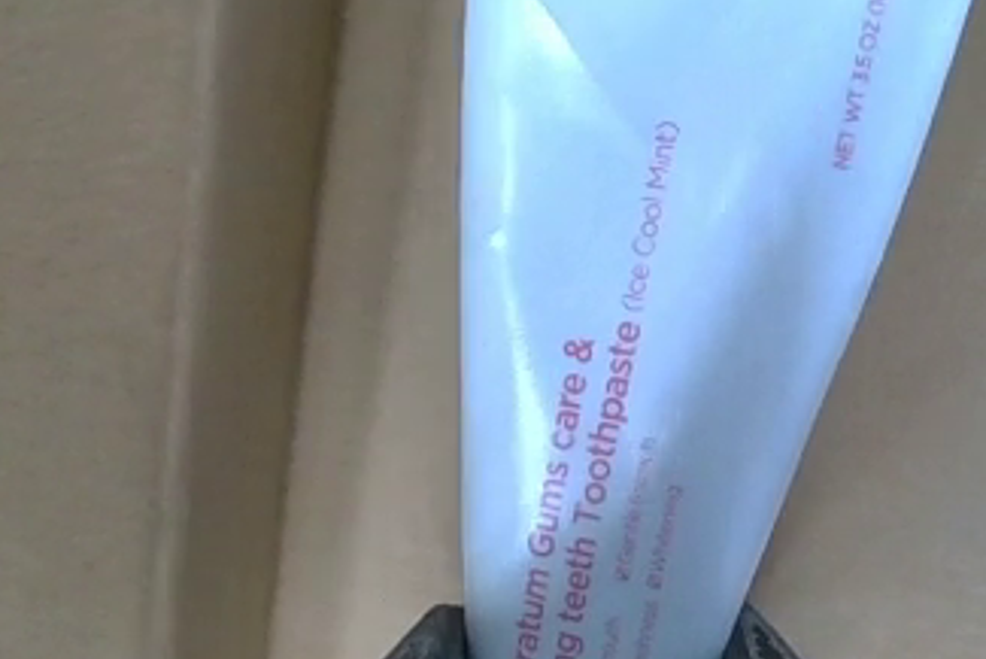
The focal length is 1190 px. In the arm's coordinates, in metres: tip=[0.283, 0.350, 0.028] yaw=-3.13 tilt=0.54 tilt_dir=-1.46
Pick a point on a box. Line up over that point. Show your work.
Box: at (59, 144)
Going straight down, the gripper lands at: (598, 626)
Offset right in the picture ≈ -0.065 m
Offset up in the picture ≈ 0.058 m
Picture right, in the arm's axes = (cos(yaw), sin(yaw)) = (cos(-3.13), sin(-3.13)) = (-1.000, -0.012)
Picture up, in the arm's axes = (-sin(yaw), cos(yaw)) = (0.012, -1.000)
Move = offset right * picture right + offset up * picture up = -0.065 * (-1.000, -0.012) + 0.058 * (0.012, -1.000) = (0.066, -0.057) m
Goal = tip + move = (0.283, 0.350) + (0.066, -0.057) = (0.349, 0.293) m
Length of the move = sqrt(0.066^2 + (-0.057)^2) = 0.087 m
Lined up before the move (within 0.02 m)? 0.087 >= 0.02, so no
